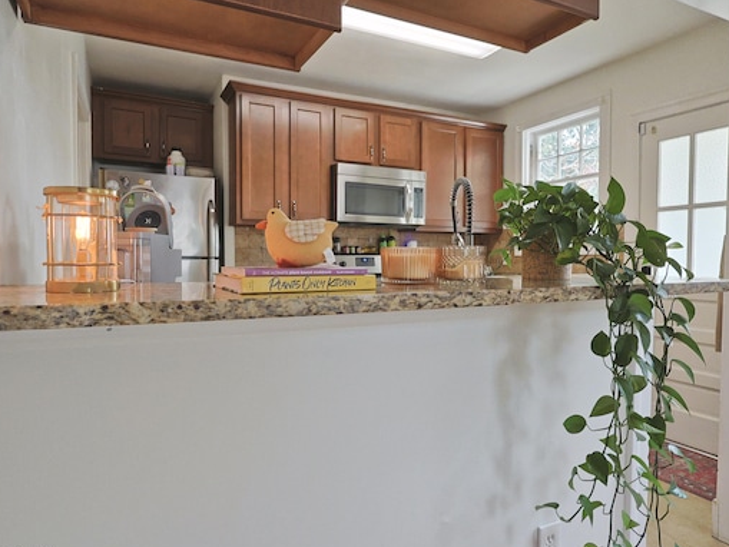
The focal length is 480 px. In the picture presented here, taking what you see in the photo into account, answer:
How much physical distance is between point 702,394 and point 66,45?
144 inches

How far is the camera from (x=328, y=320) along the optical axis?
0.97 meters

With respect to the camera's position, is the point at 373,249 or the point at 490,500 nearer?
the point at 490,500

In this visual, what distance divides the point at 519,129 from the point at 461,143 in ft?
1.60

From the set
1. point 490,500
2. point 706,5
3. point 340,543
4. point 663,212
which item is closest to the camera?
point 340,543

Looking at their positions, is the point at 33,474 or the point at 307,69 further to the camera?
the point at 307,69

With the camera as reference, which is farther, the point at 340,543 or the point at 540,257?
the point at 540,257

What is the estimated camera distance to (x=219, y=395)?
2.87 ft

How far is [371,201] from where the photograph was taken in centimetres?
365

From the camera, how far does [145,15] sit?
96 cm

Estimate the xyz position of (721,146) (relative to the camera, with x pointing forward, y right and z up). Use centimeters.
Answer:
(276, 203, 72)

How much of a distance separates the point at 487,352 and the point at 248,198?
2481 millimetres

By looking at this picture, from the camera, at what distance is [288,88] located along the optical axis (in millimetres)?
3535

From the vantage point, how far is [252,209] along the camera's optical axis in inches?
130

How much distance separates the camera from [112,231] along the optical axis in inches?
32.6

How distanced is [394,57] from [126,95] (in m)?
1.88

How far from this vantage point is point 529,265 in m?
1.30

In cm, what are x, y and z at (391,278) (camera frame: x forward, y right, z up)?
(112, 6, -1)

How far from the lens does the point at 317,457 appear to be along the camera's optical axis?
38.1 inches

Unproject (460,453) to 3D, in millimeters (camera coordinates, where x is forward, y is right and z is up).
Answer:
(1134, 227, -427)

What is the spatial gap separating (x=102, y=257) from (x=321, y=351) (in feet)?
1.43

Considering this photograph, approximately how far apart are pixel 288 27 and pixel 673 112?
112 inches

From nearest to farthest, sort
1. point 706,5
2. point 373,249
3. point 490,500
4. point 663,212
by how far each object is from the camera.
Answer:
point 490,500 < point 706,5 < point 663,212 < point 373,249
